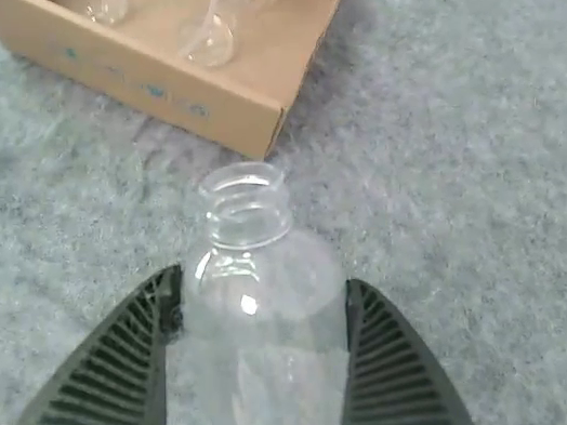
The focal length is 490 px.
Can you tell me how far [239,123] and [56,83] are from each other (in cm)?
10.8

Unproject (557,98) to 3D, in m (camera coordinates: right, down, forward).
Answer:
(0.182, -0.075, 0.328)

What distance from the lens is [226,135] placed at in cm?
25.0

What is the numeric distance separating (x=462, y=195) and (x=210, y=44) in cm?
17.2

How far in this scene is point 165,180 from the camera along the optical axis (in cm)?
25.2

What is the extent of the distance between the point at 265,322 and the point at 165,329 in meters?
0.033

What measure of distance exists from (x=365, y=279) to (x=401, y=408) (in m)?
0.167

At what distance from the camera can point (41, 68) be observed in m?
0.263

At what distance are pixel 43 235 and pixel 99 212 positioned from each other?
0.027 m

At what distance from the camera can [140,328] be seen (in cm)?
10.9

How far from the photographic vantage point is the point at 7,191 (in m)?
0.234

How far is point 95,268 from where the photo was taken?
0.749 ft

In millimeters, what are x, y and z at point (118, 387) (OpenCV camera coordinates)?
(-31, 33, 91)

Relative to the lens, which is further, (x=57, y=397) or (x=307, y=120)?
(x=307, y=120)

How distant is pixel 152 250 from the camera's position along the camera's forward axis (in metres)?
0.237

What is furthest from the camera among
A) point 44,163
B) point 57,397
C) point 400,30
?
point 400,30

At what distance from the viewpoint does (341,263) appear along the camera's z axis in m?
0.254

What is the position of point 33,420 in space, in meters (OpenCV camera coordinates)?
(-0.041, 0.034, 0.080)

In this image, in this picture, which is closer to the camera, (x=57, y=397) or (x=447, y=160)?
(x=57, y=397)

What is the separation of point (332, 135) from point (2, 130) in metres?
0.175

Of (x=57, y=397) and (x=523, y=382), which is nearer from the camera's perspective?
(x=57, y=397)

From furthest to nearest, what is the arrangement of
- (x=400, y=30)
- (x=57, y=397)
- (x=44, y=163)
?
(x=400, y=30) > (x=44, y=163) > (x=57, y=397)

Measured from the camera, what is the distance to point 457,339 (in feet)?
0.821
